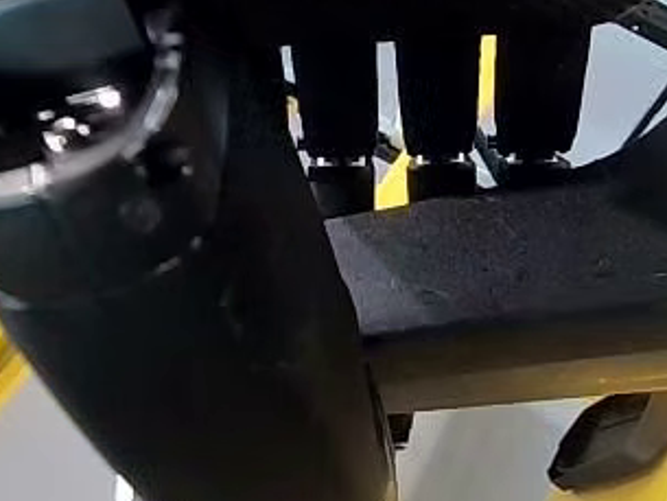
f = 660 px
* **distance camera to the point at <224, 386> (cm):** 6.3
* **the point at <191, 79> depth from viewpoint (cm):** 5.2
* **the point at <294, 73> → the point at <289, 206> length (cm):** 6.3
